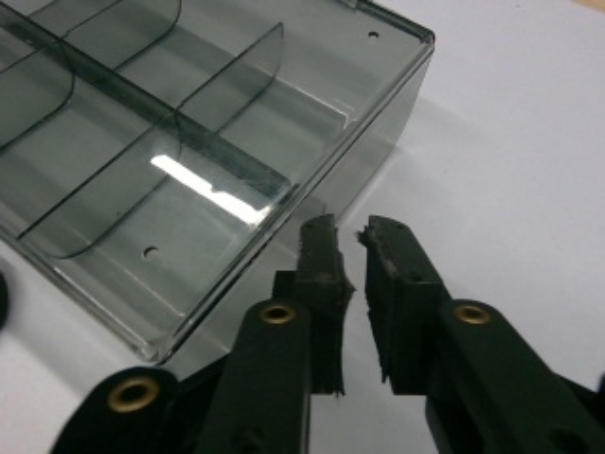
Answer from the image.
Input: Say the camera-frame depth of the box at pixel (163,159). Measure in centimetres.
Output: 15.6 centimetres
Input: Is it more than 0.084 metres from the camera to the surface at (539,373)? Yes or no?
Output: no
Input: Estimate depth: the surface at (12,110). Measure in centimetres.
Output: 15.5 centimetres
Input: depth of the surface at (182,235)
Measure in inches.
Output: 5.7 inches
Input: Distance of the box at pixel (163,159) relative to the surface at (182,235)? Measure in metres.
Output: 0.032 metres
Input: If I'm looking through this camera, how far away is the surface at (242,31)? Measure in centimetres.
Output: 18.9 centimetres
